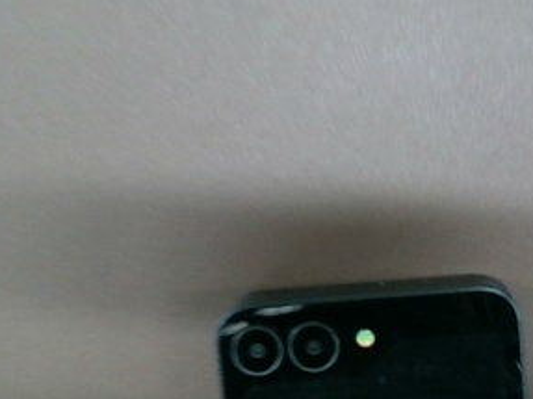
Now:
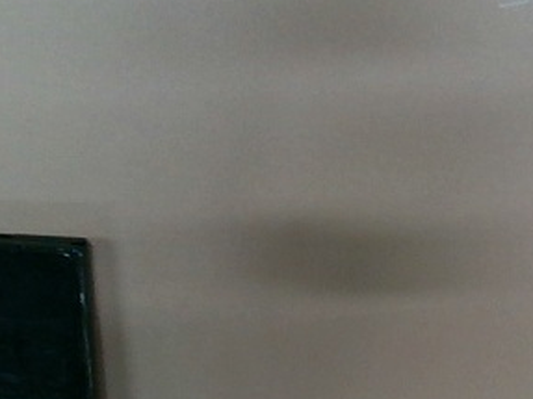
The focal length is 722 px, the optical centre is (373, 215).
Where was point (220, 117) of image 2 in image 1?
[72, 62]
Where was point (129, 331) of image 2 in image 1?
out of view
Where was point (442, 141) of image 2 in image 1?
[434, 171]
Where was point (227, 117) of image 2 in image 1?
[84, 64]
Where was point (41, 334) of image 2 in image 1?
out of view
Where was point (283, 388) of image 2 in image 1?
out of view
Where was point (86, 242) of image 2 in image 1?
out of view
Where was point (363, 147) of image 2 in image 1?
[298, 156]
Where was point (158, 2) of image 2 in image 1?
out of view
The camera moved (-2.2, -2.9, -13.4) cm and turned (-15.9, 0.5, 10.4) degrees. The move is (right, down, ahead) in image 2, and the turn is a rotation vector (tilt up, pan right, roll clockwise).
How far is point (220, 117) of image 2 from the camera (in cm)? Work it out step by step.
Same point in image 1: (72, 62)
Lens distortion: small
Without the rotation = (72, 62) rotated by (15.9, -0.5, -10.4) degrees = (-8, -100)
Disparity in x = -8 - 220 = -228 px
Pixels from centre = -8 - 373 = -381 px
Depth = (focal length × move right - pixels from centre × move ahead) / disparity = (722 × (-2.2) - (-381) × (-13.4)) / (-228) = (-1588.4 - 5105.4) / (-228) = -6693.8 / (-228) = 29.4 cm
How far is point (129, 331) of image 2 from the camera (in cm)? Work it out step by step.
Same point in image 1: out of view, so can't triangulate
Estimated depth ≈ 32.9 cm
